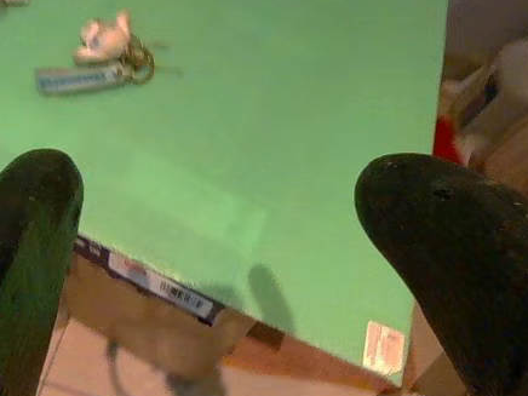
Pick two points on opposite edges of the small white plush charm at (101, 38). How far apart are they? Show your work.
Physical size ≈ 3.9 cm
Opposite edges: (81, 43), (129, 33)
Size in pixels = sqrt((129 - 81)^2 + (43 - 33)^2) = 49 px
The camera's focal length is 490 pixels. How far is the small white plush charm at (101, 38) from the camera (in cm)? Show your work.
Distance = focal length * physical size / size in pixels = 490 * 3.9 / 49 = 39.0 cm
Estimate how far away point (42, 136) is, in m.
0.343
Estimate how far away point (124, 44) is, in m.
0.376
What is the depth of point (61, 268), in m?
0.090
